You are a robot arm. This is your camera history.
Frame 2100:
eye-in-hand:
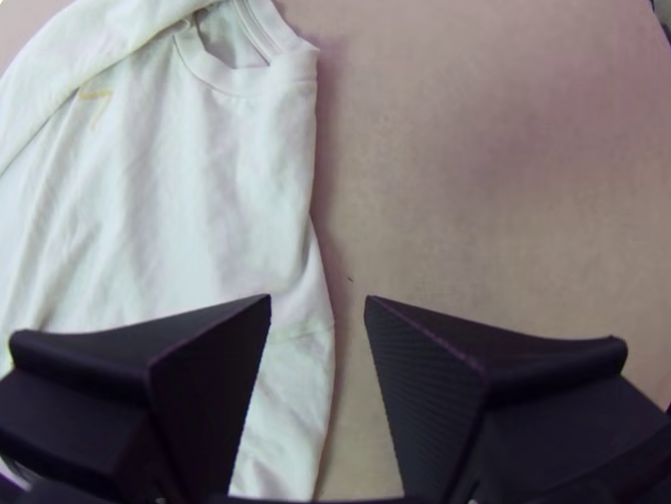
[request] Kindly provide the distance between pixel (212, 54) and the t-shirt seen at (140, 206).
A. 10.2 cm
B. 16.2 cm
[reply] A
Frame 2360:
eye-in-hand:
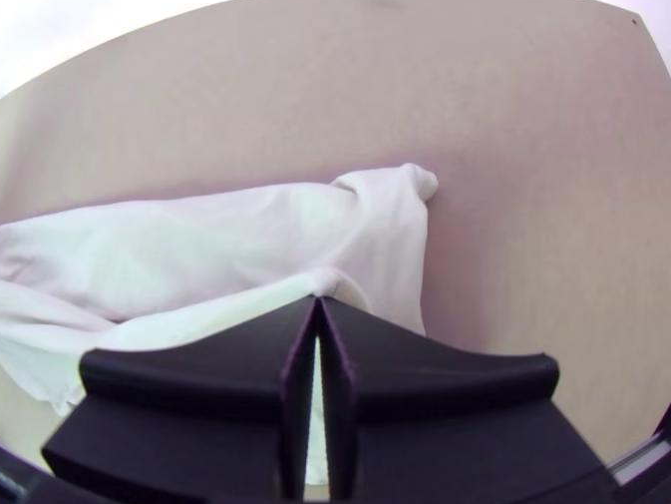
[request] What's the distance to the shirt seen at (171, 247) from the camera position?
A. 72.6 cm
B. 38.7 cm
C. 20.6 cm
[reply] C
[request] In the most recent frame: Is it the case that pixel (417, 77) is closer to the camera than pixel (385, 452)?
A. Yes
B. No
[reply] B
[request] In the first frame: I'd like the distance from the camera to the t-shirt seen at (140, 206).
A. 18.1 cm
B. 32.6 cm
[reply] A
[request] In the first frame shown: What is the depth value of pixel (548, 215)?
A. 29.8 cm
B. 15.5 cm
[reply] B
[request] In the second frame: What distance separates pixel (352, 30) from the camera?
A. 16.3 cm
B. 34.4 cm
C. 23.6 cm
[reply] C
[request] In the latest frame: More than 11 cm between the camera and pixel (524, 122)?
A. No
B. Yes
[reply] B
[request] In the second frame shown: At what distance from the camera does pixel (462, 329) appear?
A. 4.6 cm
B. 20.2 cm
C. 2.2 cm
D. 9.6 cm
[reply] B
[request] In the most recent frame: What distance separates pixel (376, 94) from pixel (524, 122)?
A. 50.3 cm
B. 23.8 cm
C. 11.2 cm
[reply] C
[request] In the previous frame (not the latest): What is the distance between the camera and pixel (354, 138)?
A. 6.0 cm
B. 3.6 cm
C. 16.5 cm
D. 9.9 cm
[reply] C
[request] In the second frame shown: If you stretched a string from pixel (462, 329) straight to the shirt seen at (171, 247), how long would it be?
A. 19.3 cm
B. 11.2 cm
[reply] A
